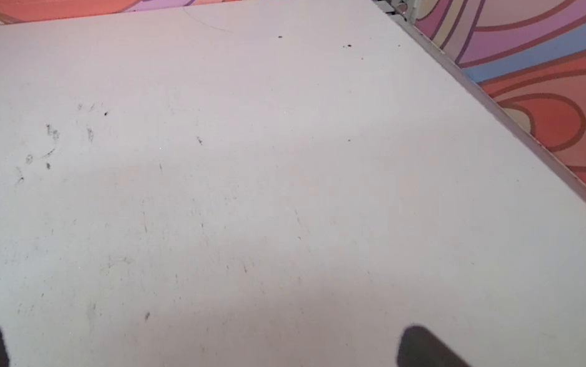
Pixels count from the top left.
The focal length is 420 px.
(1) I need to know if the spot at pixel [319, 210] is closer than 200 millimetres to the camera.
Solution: Nope.
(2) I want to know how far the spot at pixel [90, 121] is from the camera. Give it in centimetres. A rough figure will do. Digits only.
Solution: 26
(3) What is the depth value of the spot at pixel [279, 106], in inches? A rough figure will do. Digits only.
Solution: 12
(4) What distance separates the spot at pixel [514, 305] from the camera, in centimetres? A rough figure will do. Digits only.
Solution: 23
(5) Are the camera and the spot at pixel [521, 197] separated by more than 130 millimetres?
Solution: Yep.
